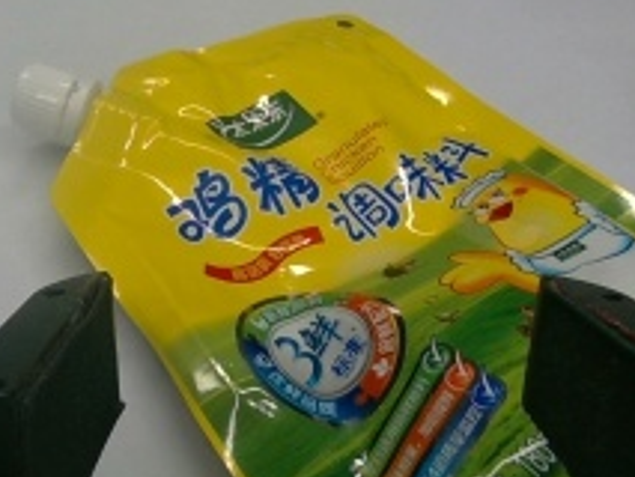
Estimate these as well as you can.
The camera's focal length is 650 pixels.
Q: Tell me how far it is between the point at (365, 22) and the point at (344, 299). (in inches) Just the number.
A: 5.6
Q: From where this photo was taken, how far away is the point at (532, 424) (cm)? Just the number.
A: 12.4
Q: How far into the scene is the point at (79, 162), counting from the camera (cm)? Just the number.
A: 17.4
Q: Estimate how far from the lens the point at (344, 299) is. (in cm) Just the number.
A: 16.4
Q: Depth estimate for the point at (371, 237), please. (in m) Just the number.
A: 0.187
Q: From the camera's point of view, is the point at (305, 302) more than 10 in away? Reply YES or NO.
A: NO.
